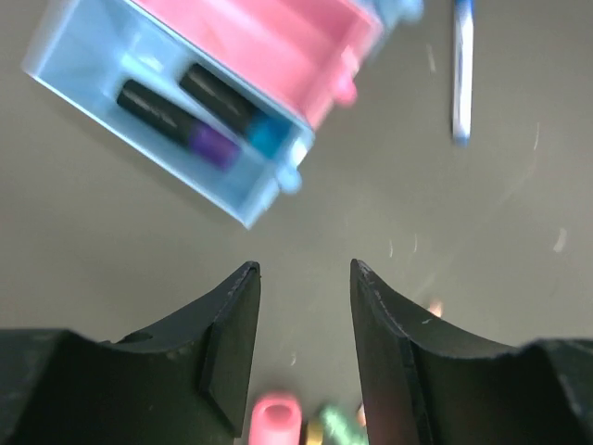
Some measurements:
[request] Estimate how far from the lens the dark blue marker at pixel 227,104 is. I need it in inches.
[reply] I'd say 10.8 inches.
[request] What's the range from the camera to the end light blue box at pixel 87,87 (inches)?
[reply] Estimated at 10.7 inches.
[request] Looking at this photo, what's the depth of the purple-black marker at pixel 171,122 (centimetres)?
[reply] Approximately 27.9 centimetres.
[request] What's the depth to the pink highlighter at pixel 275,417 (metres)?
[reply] Around 0.300 metres.
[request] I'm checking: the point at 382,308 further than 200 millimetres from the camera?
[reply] no
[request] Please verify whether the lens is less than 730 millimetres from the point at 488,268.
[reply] yes
